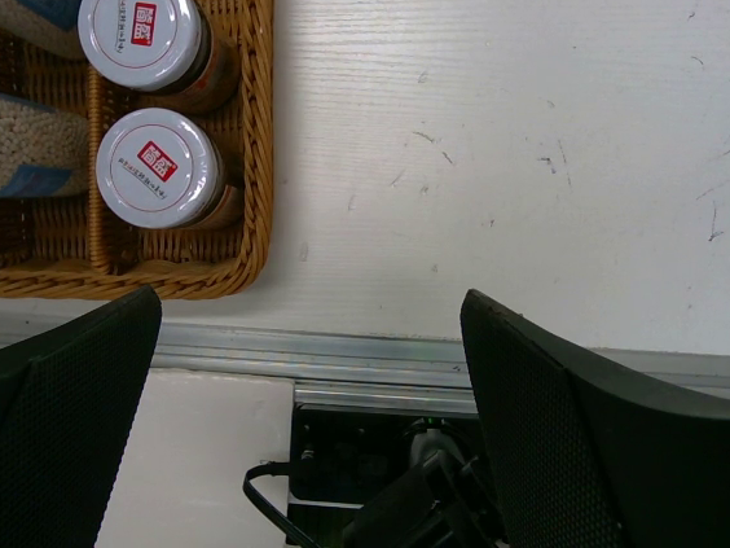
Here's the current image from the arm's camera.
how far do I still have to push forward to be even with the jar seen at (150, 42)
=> 156 mm.
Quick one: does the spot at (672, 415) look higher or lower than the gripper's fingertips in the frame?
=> Lower.
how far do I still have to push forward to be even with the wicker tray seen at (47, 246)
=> 148 mm.
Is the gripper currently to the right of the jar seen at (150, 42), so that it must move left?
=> Yes.
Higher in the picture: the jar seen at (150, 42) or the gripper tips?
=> The jar seen at (150, 42).
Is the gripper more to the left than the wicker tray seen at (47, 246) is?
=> No.
